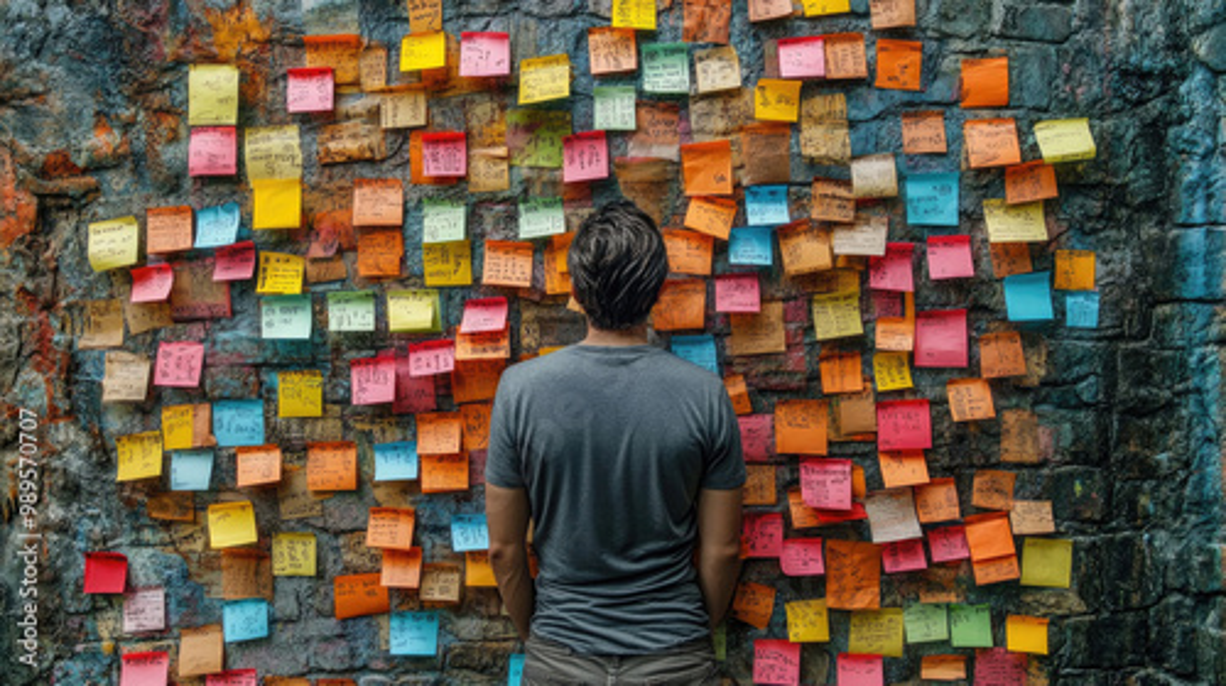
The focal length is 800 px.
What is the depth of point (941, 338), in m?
2.340
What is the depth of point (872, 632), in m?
2.361
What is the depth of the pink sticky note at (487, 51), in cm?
232.2
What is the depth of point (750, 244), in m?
2.334
